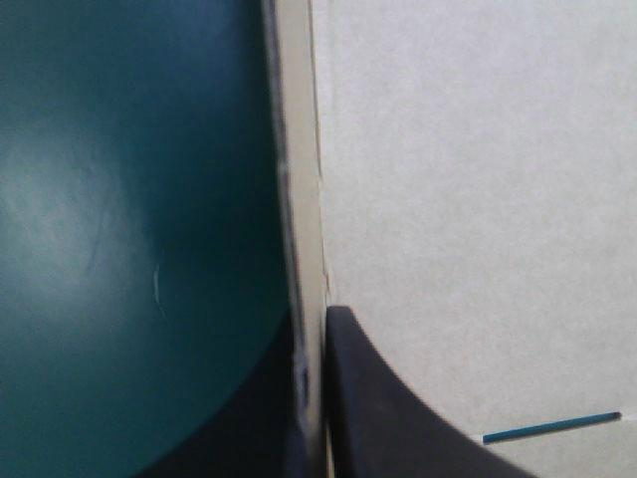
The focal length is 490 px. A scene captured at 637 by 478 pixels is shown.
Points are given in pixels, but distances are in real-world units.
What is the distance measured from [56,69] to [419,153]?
0.416ft

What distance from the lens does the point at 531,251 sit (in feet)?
0.651

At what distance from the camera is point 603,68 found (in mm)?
182

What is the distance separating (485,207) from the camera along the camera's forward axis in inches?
7.50

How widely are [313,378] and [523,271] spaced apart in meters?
0.141

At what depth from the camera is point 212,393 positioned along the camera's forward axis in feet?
0.643

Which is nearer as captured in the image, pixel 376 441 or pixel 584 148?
pixel 376 441

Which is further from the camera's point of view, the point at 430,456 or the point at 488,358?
the point at 488,358

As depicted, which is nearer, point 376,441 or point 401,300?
point 376,441

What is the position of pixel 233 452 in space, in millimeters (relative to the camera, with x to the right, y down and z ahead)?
(-10, 30, 63)

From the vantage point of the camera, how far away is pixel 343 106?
0.174 metres

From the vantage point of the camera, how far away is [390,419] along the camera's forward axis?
0.235ft

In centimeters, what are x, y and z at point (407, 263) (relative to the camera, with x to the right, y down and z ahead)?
(3.6, 1.9, 19.3)

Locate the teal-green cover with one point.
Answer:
[70, 229]

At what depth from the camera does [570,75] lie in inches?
7.14

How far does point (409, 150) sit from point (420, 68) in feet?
0.095

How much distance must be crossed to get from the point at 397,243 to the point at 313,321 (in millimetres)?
88

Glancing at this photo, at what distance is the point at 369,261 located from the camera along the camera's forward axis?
19.0 cm
